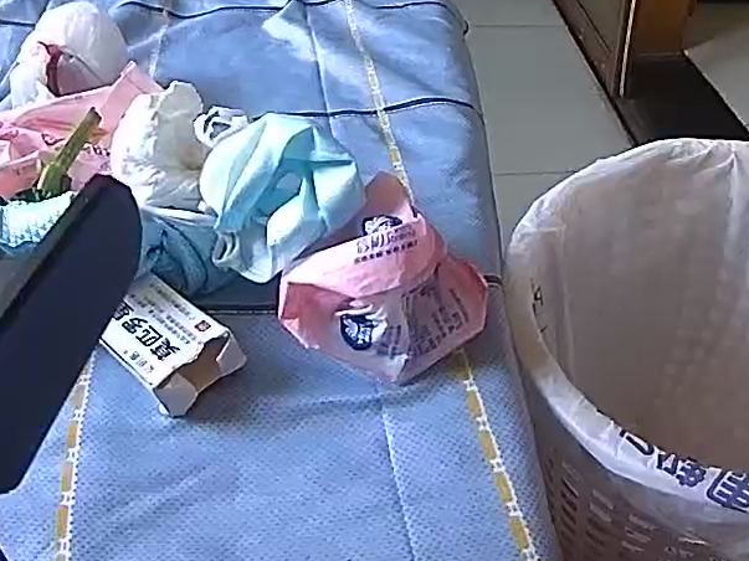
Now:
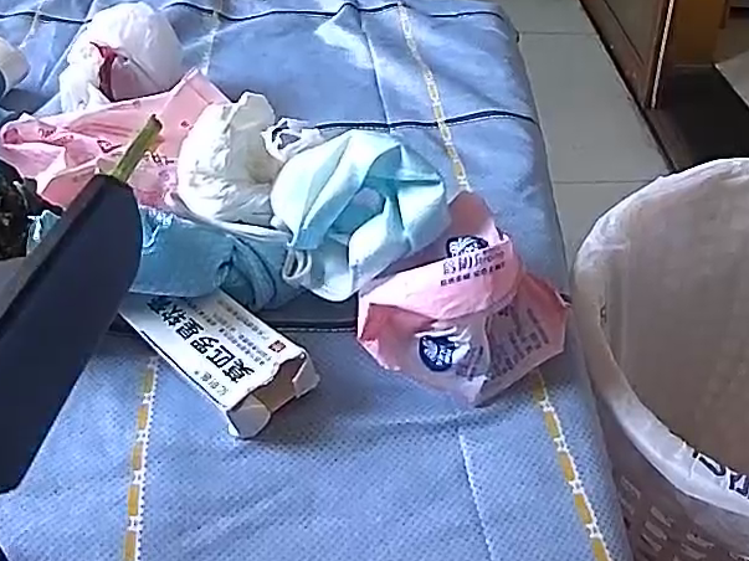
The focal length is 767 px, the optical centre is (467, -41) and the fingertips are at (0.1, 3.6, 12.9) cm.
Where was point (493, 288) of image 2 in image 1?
[406, 266]
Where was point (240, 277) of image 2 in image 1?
[171, 261]
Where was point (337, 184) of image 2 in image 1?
[255, 166]
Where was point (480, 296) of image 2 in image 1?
[392, 273]
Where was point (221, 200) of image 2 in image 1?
[152, 186]
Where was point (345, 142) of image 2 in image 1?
[264, 125]
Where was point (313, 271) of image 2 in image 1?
[241, 254]
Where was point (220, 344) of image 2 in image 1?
[149, 324]
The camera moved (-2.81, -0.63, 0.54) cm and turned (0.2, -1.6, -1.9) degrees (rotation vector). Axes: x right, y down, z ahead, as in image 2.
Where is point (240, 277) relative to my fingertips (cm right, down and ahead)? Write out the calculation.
Same point in image 1: (171, 261)
Lens distortion: too large to triangulate
Estimated depth ≈ 28.9 cm
Right of the camera ≈ -9.4 cm
Down from the camera ≈ 13.2 cm
From the fingertips = (right, down, depth) − fingertips = (-9.4, 13.2, 28.9) − (0.1, 3.6, 12.9) = (-9.5, 9.6, 16.0) cm
Between the fingers? no
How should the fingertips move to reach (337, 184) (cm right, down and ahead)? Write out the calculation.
Same point in image 1: (255, 166)
Lens distortion: too large to triangulate
Estimated depth ≈ 28.1 cm
Right of the camera ≈ -5.0 cm
Down from the camera ≈ 8.6 cm
From the fingertips = (right, down, depth) − fingertips = (-5.0, 8.6, 28.1) − (0.1, 3.6, 12.9) = (-5.1, 5.0, 15.2) cm
Between the fingers? no
